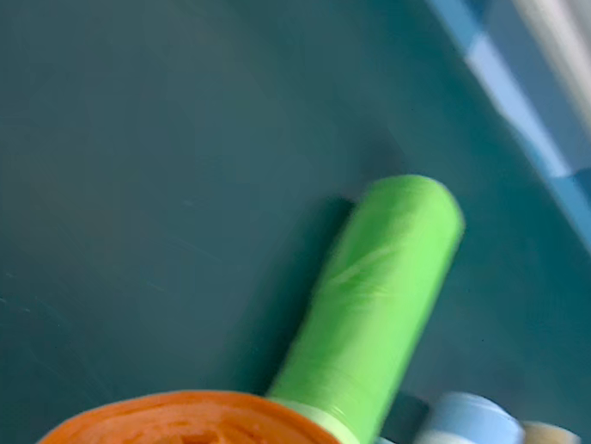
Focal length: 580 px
Query: Of the spot at pixel (x=82, y=216) and the spot at pixel (x=235, y=102), which is a longer way from the camera?
Result: The spot at pixel (x=235, y=102).
Query: What's the camera's distance to the spot at pixel (x=356, y=433)?
Result: ~22.5 centimetres.
Query: Which one is more in the foreground, the spot at pixel (x=271, y=122) or the spot at pixel (x=104, y=133)?
Result: The spot at pixel (x=104, y=133).
Query: Estimate the distance between the camera and the spot at pixel (x=47, y=179).
Result: ~19.5 centimetres.
Query: How much distance separates the camera from the spot at pixel (x=280, y=86)?
Result: ~28.1 centimetres.
Query: Give the 3D distance separating the spot at pixel (x=47, y=179) and the spot at pixel (x=104, y=133).
Result: ~2.9 centimetres.
